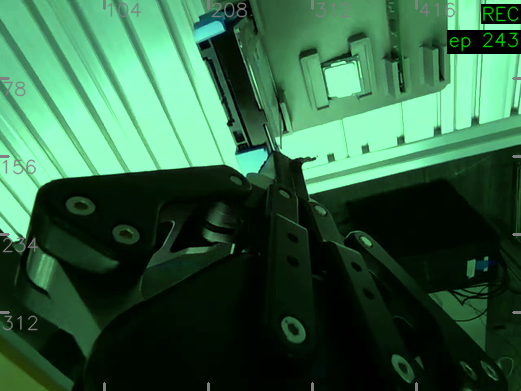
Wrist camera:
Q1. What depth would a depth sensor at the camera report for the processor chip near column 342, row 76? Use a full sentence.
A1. The distance from the camera to the processor chip near column 342, row 76 comes out to 30.9cm.

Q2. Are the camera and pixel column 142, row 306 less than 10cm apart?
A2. yep

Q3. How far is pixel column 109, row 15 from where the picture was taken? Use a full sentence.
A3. From where the picture was taken, pixel column 109, row 15 is about 30.0cm away.

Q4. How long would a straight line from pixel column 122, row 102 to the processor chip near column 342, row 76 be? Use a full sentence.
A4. Between pixel column 122, row 102 and the processor chip near column 342, row 76, the distance is 23.1cm.

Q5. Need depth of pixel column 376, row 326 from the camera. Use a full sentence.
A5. The picture puts pixel column 376, row 326 at a depth of 7.3cm.

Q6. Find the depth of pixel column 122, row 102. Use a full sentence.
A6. Along the camera's viewing axis, pixel column 122, row 102 is 34.5cm out.

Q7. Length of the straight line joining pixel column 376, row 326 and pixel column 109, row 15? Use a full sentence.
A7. The distance from pixel column 376, row 326 to pixel column 109, row 15 is 34.4cm.

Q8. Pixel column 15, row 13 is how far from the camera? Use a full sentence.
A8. From the lens, pixel column 15, row 13 is about 30.1cm away.

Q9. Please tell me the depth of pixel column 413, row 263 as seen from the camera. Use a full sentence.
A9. The distance between the lens and pixel column 413, row 263 is 105.7cm.

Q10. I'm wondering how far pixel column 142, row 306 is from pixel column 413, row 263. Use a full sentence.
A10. The 3D distance between pixel column 413, row 263 and pixel column 142, row 306 comes to 114.5cm.

